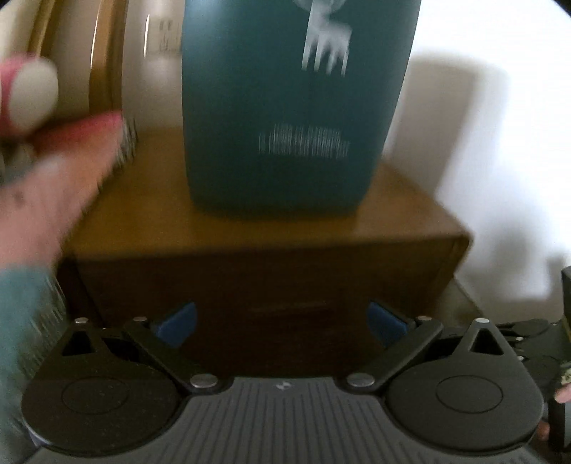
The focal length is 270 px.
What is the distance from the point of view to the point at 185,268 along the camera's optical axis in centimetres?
23.5

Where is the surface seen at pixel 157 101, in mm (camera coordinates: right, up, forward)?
(-260, 280, 449)

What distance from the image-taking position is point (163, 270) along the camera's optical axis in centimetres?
23.0

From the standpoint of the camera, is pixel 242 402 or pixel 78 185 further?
pixel 78 185

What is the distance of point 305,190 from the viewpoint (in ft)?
0.865

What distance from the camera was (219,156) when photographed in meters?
0.228

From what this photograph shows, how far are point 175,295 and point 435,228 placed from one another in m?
0.324

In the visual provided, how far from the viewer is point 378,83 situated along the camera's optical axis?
0.648 feet

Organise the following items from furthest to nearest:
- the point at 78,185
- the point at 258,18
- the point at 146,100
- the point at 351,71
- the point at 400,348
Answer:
the point at 146,100 > the point at 78,185 > the point at 351,71 > the point at 258,18 > the point at 400,348

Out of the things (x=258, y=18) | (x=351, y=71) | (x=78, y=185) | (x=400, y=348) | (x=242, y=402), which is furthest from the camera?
(x=78, y=185)

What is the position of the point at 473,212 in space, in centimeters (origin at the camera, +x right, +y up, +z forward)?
(33.0, 4.3, 37.1)

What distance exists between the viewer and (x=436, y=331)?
0.260 ft

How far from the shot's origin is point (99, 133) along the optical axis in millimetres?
326

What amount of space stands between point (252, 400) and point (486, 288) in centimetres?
46.8

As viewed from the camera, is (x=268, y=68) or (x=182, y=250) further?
(x=182, y=250)

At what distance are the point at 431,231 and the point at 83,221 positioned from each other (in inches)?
15.96

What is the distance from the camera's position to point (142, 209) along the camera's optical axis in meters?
0.255

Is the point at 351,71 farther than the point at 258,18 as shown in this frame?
Yes

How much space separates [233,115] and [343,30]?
114 millimetres

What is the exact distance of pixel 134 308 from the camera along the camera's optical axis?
0.252 metres

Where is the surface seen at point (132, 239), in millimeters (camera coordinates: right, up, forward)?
(-141, -2, 219)

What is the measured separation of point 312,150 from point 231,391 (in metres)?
0.214

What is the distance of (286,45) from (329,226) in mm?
181
